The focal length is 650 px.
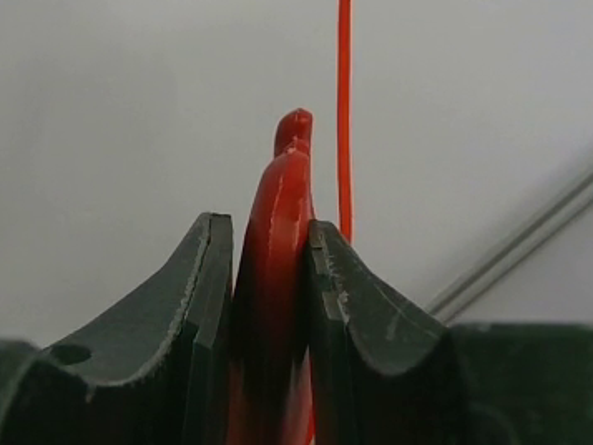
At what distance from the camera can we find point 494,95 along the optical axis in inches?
23.48

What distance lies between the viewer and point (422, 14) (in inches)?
19.41

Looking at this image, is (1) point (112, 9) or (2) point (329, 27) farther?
(2) point (329, 27)

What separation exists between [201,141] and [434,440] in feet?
1.620

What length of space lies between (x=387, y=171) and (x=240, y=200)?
0.488 feet

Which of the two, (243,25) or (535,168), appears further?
(535,168)

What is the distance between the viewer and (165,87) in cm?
46.3

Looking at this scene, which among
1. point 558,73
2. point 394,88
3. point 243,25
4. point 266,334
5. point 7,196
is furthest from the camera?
point 558,73

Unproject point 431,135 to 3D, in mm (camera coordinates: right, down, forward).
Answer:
(126, -83, 611)

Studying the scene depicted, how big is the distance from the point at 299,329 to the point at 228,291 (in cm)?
2.1

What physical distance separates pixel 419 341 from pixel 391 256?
688mm

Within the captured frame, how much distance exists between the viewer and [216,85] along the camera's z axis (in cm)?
47.8

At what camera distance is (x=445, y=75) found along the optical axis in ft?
1.821

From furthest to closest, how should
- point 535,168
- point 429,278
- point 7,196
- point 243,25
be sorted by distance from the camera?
point 429,278 → point 535,168 → point 7,196 → point 243,25

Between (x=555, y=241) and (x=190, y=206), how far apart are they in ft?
1.529

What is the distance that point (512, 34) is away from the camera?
542 millimetres

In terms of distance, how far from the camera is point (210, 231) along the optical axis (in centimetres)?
13.6

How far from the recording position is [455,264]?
2.735 ft

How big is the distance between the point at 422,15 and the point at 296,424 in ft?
1.400

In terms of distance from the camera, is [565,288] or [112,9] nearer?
[112,9]

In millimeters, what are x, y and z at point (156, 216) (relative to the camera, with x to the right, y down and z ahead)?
(-122, -6, 571)

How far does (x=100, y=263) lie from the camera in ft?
1.948

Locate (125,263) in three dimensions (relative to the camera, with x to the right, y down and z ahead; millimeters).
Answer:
(-158, 37, 606)
